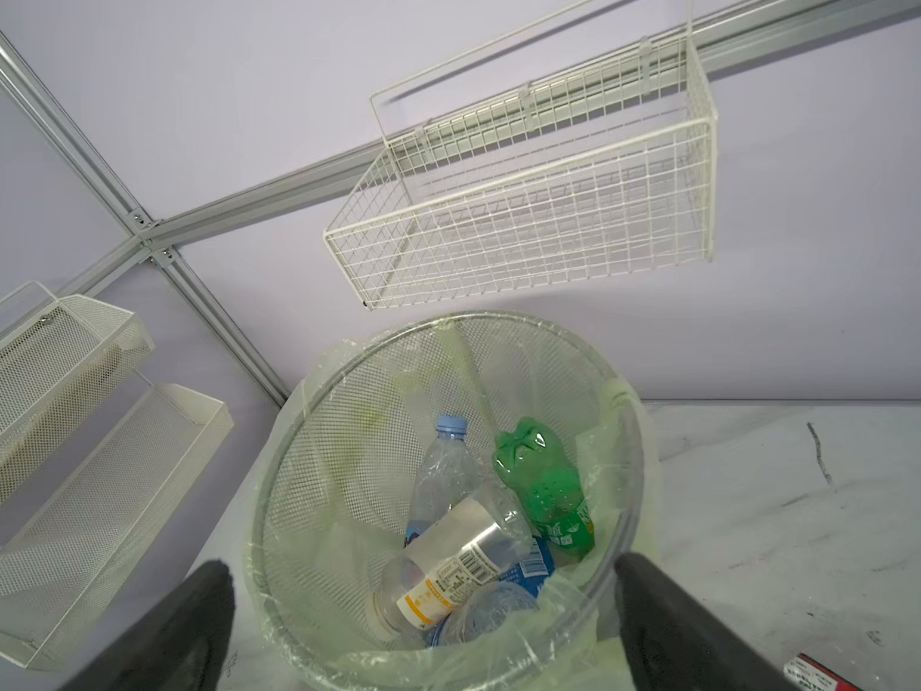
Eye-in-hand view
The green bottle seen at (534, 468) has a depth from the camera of 36cm.
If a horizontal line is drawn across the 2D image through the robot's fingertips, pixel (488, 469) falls above it.
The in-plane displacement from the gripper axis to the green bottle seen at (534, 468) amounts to 10cm to the right and 16cm down.
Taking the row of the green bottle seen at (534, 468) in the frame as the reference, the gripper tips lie below it.
